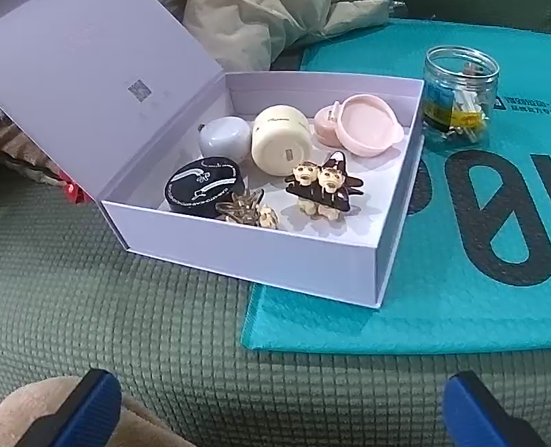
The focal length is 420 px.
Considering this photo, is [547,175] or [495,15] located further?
[495,15]

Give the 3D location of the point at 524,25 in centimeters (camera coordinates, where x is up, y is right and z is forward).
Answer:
(41.5, 50.2, 66.6)

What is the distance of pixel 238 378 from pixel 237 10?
1.461 feet

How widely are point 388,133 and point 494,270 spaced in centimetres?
16.6

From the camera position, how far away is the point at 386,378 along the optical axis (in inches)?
10.15

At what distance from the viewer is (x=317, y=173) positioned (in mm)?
328

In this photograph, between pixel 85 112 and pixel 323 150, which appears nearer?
pixel 85 112

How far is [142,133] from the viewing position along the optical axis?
0.371m

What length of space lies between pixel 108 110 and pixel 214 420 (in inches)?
11.07

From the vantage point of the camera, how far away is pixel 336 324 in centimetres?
27.7

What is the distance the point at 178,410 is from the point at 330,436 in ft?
0.379

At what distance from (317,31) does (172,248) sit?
0.444m

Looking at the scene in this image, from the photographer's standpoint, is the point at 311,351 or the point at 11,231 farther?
the point at 11,231

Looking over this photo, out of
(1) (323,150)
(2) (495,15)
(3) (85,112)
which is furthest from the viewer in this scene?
(2) (495,15)

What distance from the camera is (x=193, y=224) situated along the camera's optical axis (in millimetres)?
293

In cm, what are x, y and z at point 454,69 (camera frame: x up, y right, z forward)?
(17.4, 19.6, 40.9)

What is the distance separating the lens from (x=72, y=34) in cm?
33.8

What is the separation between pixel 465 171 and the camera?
1.233 feet

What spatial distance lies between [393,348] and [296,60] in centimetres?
48.0

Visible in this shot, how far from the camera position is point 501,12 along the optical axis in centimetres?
66.0

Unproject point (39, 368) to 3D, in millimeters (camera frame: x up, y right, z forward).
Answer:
(-123, -207, 304)

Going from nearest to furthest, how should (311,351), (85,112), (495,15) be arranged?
(311,351)
(85,112)
(495,15)

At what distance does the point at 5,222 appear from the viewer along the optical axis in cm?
42.9
